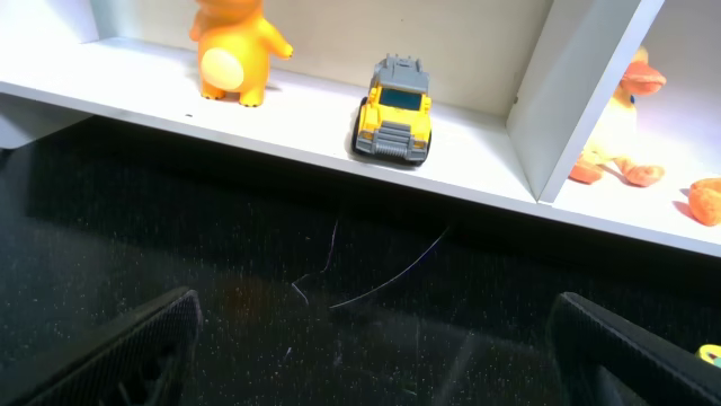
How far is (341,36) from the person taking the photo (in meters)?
0.429

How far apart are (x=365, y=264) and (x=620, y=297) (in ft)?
0.835

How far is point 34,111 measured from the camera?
40.8 cm

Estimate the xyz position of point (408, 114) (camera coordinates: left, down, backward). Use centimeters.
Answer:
(-4.3, -6.9, -28.0)

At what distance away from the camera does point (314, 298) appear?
30.1cm

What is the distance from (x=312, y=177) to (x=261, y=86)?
13.1cm

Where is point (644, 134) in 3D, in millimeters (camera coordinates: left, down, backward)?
(-304, -72, -376)

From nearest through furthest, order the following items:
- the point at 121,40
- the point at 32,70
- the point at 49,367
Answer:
the point at 49,367 < the point at 32,70 < the point at 121,40

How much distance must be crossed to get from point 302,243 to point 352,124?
0.409ft

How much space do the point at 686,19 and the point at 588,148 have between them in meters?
0.141

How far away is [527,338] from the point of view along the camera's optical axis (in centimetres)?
29.8

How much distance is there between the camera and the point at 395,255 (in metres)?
0.361

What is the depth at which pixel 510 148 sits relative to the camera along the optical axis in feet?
1.202

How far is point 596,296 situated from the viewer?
1.156ft

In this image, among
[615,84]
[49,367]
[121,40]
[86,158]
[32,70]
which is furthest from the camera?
[121,40]

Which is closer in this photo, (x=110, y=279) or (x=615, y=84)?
(x=615, y=84)

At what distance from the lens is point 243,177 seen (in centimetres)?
43.0

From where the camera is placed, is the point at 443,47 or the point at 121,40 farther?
the point at 121,40

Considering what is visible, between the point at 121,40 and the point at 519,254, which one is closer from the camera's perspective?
the point at 519,254

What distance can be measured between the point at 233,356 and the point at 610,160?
363 mm

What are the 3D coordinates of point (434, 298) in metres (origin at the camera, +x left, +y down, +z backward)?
(-0.072, 0.083, -0.321)

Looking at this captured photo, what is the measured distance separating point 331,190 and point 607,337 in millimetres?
374

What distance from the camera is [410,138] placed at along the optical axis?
275 mm
